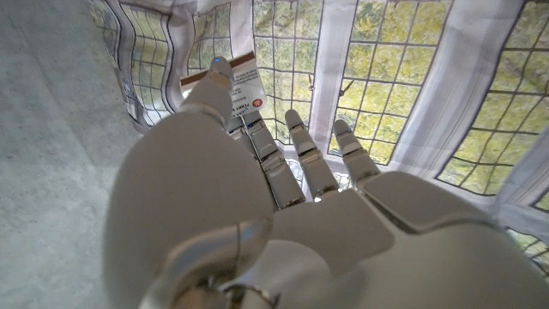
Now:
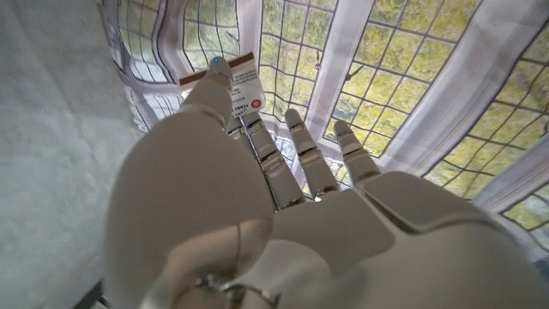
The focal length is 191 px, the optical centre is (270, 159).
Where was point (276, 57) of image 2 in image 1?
[272, 87]
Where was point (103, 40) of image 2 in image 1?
[119, 98]
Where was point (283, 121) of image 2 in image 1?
[286, 143]
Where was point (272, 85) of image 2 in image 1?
[272, 112]
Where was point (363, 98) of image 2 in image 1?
[359, 109]
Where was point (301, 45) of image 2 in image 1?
[293, 72]
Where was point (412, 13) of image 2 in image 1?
[389, 28]
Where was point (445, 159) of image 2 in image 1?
[455, 155]
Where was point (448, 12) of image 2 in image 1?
[422, 21]
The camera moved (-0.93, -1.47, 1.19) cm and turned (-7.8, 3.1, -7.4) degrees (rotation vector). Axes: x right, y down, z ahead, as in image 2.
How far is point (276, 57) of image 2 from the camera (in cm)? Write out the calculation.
Same point in image 1: (272, 87)
Lens distortion: small, but non-square pixels can throw off triangulation
Estimated depth: about 47.5 cm
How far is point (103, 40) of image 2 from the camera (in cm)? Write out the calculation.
Same point in image 1: (119, 98)
Lens distortion: small, but non-square pixels can throw off triangulation
Estimated depth: about 71.7 cm
